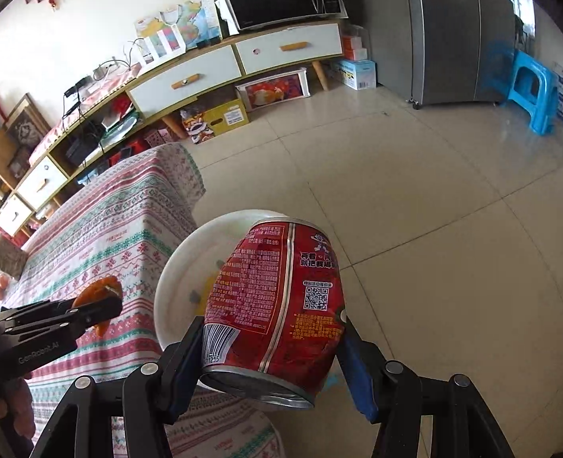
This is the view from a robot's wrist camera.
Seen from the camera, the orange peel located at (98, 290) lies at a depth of 6.5 inches.
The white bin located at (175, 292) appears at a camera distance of 10.1 inches.
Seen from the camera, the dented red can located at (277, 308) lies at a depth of 3.9 inches.
